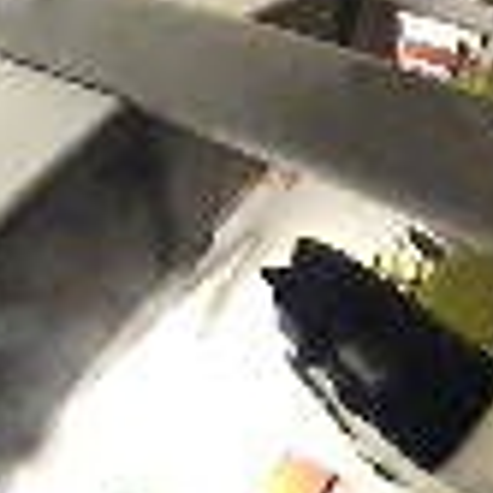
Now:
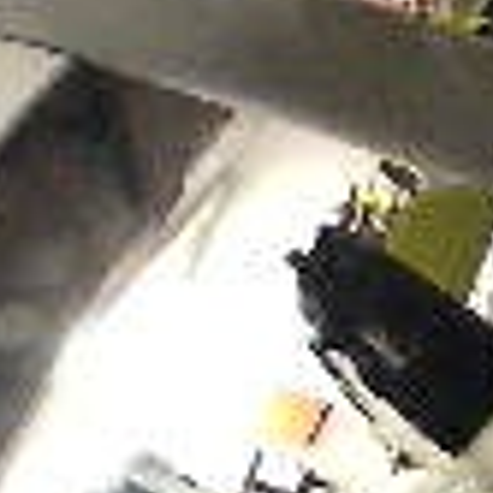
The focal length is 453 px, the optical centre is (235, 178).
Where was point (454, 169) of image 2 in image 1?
[485, 236]
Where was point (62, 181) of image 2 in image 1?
[97, 222]
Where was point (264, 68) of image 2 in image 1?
[305, 125]
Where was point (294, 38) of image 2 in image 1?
[336, 99]
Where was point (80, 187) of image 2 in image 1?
[113, 230]
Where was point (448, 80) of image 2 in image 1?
[482, 148]
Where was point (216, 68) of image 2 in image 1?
[261, 122]
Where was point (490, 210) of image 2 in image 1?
out of view
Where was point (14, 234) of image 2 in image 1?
[46, 265]
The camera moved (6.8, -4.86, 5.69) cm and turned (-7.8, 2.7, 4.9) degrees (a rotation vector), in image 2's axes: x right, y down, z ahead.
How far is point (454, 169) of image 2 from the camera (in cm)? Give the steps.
Same point in image 1: (485, 236)
Lens distortion: too large to triangulate
Depth by eye ≈ 166.3 cm
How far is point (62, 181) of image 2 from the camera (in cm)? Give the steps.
Same point in image 1: (97, 222)
Lens distortion: too large to triangulate
Depth by eye ≈ 227.6 cm
